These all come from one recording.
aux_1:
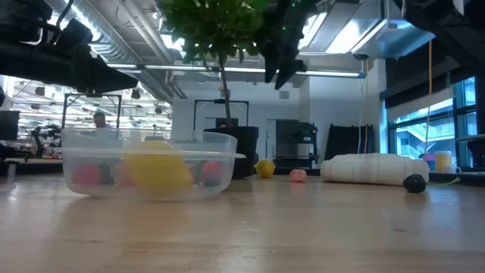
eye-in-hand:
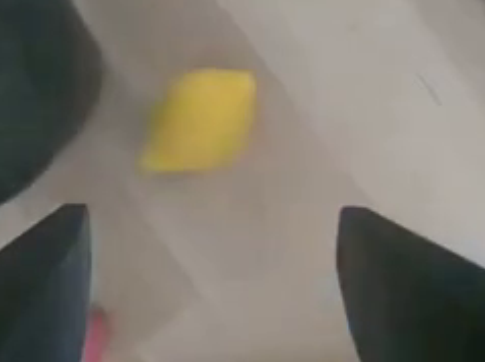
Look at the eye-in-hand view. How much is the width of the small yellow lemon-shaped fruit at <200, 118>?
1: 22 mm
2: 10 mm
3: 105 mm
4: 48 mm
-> 4: 48 mm
